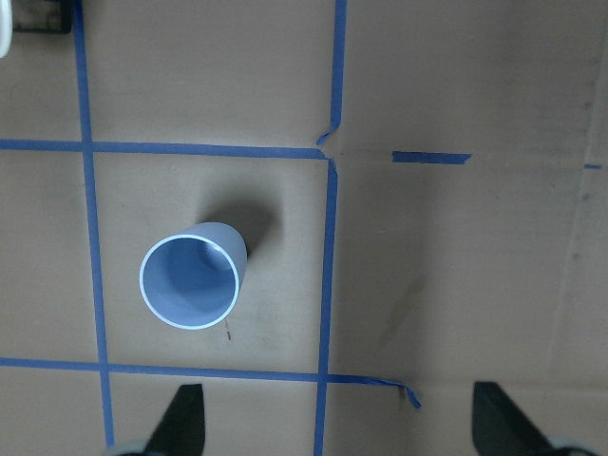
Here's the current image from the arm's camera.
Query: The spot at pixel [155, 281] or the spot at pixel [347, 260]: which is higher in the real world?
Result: The spot at pixel [155, 281] is higher.
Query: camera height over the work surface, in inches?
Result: The camera is at 16.7 inches.
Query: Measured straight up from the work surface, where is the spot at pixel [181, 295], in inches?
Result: It's 2.4 inches up.
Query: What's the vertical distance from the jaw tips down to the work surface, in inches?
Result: The drop is 11.1 inches.
